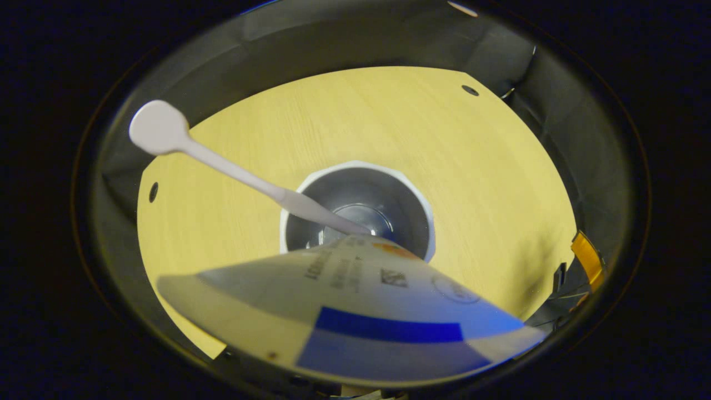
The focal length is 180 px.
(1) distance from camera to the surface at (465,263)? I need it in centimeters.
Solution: 26.3 centimeters
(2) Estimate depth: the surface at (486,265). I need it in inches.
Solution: 10.2 inches
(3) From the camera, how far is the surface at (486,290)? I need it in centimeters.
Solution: 24.6 centimeters
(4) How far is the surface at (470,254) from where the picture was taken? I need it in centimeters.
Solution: 26.8 centimeters
